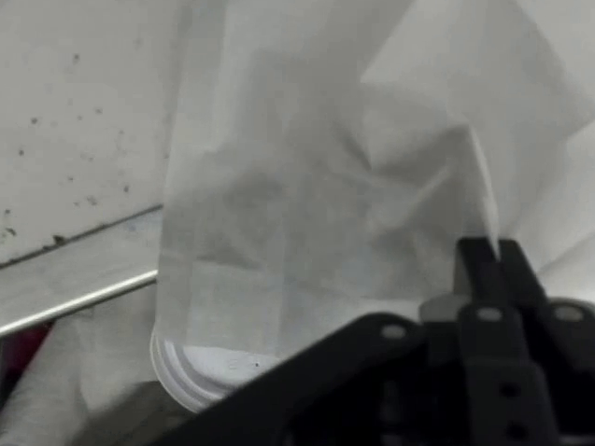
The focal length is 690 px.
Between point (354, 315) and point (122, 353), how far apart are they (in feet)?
0.902

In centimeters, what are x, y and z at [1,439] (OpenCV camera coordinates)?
(-15.6, 11.5, 38.3)

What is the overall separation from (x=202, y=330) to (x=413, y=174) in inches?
2.85

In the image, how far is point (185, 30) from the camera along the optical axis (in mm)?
182

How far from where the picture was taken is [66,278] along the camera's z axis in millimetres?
192

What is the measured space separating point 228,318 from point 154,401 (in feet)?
0.874

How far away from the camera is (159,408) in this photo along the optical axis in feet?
1.431

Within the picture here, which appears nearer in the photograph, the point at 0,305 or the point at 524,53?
the point at 524,53

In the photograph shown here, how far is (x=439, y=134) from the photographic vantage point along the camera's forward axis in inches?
6.59

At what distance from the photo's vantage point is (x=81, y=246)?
19.1cm

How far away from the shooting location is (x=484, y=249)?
0.156 meters

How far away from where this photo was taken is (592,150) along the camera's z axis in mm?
165

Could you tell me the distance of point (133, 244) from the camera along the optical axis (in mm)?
189

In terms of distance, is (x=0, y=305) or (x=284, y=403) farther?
(x=0, y=305)

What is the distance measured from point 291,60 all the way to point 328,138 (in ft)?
0.073

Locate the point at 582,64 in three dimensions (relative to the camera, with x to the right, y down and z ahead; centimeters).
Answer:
(7.7, -4.3, 17.9)

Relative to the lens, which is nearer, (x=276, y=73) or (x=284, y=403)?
(x=284, y=403)
